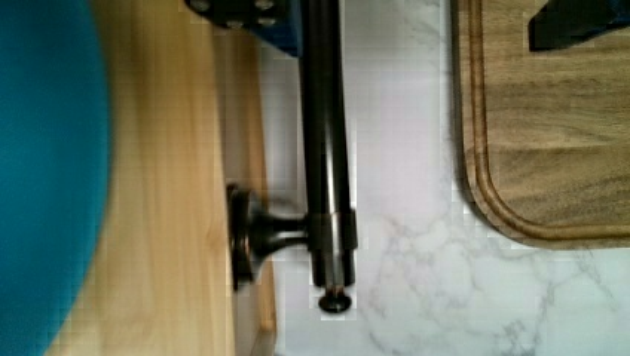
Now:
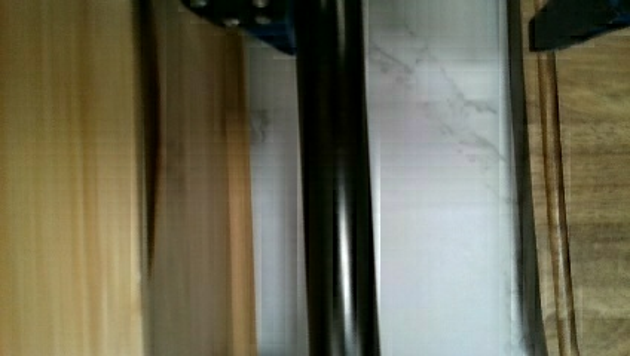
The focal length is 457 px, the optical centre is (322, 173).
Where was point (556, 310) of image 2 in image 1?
[474, 146]
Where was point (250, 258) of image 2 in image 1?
[258, 120]
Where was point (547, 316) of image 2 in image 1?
[467, 150]
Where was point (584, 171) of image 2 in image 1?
[497, 46]
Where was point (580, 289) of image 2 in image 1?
[492, 131]
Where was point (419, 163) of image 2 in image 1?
[380, 48]
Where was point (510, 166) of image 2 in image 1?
[446, 47]
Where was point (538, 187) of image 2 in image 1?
[464, 59]
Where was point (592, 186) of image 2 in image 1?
[502, 57]
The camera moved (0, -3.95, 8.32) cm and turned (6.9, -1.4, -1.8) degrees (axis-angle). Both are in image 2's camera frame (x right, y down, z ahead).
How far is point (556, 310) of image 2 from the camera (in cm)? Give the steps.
Match in image 1: (474, 146)
Lens distortion: small
Corrected for the turn = (474, 146) rotated by (-6.9, 1.4, 1.8) degrees = (487, 206)
Parallax in y = 206 − 310 = -104 px
Pixels from centre = 206 − 173 = 33 px
Depth = (focal length × move down − pixels from centre × move ahead) / parallax = (457 × (-3.95) − 33 × 8.32) / (-104) = (-1805.15 − 274.56) / (-104) = -2079.71 / (-104) = 20.0 cm
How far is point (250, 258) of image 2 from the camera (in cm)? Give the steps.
Match in image 1: (258, 120)
Lens distortion: small
Corrected for the turn = (258, 120) rotated by (-6.9, 1.4, 1.8) degrees = (271, 174)
Parallax in y = 174 − 258 = -84 px
Pixels from centre = 174 − 173 = 1 px
Depth = (focal length × move down − pixels from centre × move ahead) / parallax = (457 × (-3.95) − 1 × 8.32) / (-84) = (-1805.15 − 8.32) / (-84) = -1813.47 / (-84) = 21.6 cm
